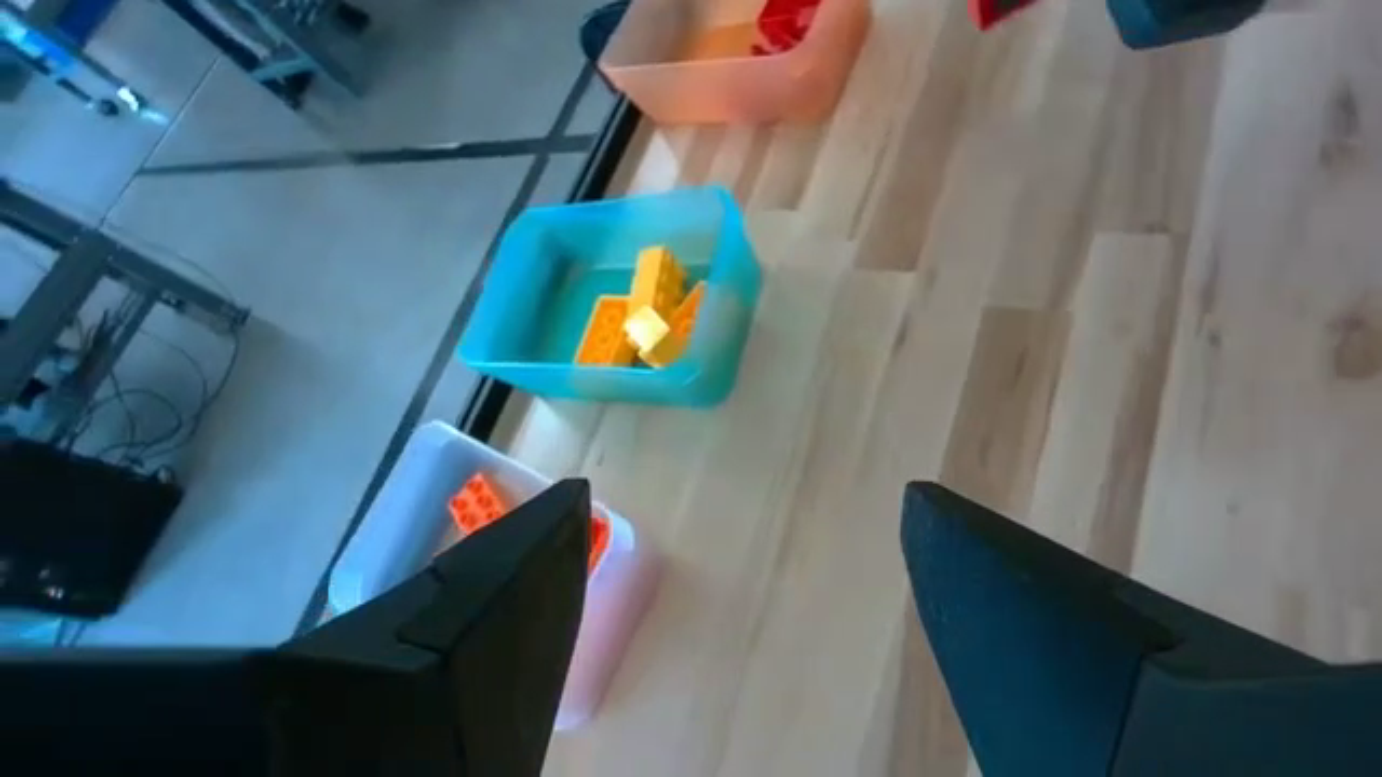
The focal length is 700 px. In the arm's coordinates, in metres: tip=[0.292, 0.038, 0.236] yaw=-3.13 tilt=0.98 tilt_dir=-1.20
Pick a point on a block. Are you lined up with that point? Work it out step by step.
Block: pixel (478, 499)
Going straight down, the gripper lands at: (993, 703)
Offset right in the picture ≈ -0.294 m
Offset up in the picture ≈ 0.142 m
Picture right, in the arm's axes = (cos(yaw), sin(yaw)) = (cos(-3.13), sin(-3.13)) = (-1.000, -0.012)
Picture up, in the arm's axes = (-sin(yaw), cos(yaw)) = (0.012, -1.000)
Move = offset right * picture right + offset up * picture up = -0.294 * (-1.000, -0.012) + 0.142 * (0.012, -1.000) = (0.296, -0.138) m
Target = tip + move = (0.292, 0.038) + (0.296, -0.138) = (0.588, -0.100) m
Distance to move = sqrt(0.296^2 + (-0.138)^2) = 0.327 m
Lined up (within 0.02 m)? 0.327 >= 0.02, so no
